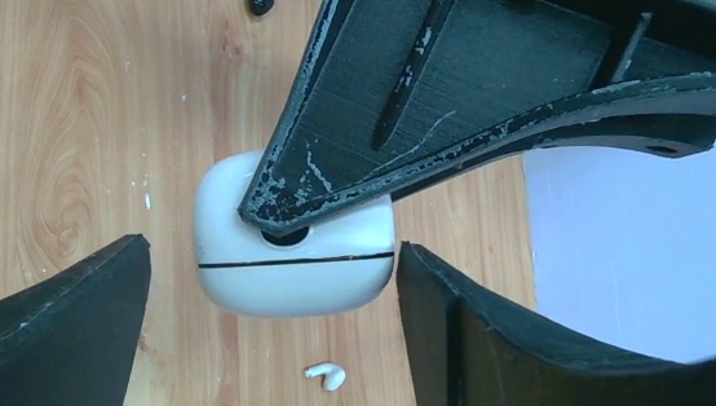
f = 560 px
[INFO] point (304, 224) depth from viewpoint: 13.2cm.
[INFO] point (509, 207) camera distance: 64.6cm.
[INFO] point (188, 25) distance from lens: 34.0cm.
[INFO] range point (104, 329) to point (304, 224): 5.0cm.
